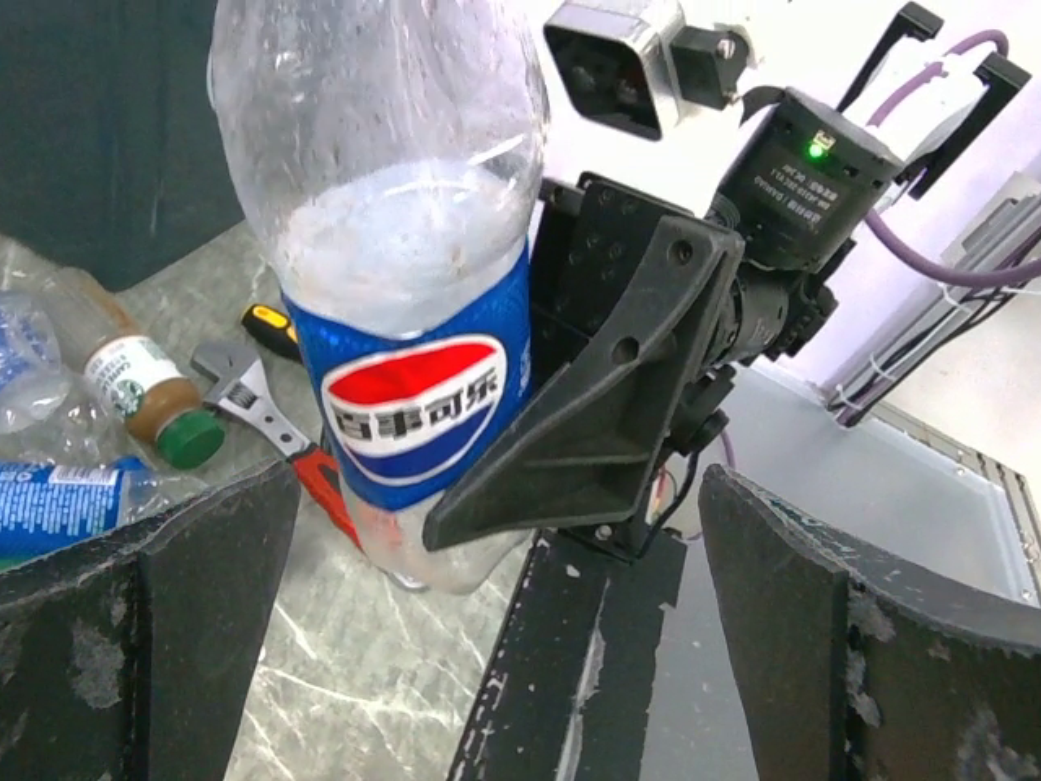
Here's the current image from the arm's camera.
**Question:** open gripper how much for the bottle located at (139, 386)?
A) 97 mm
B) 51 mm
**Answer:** B) 51 mm

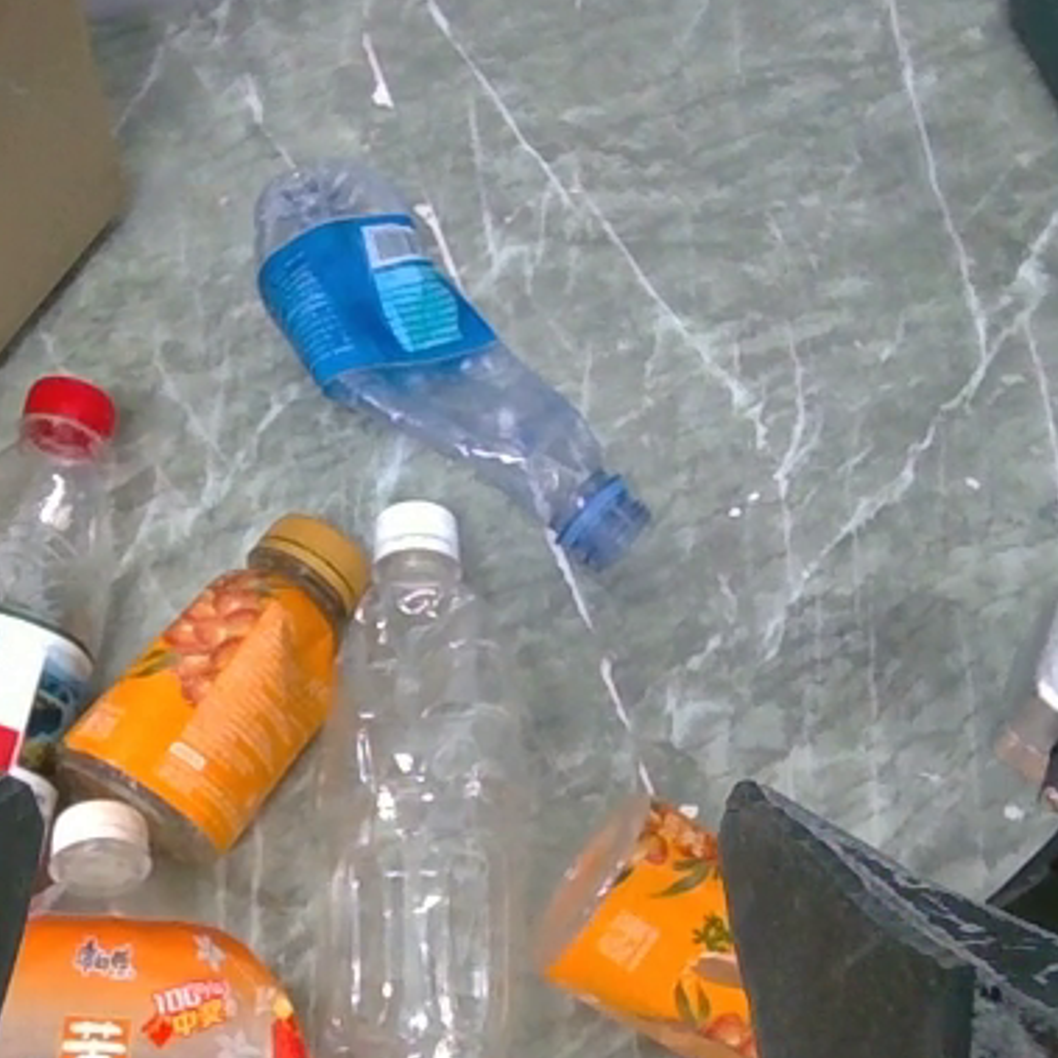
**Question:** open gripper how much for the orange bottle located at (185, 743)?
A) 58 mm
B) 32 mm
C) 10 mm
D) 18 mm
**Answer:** A) 58 mm

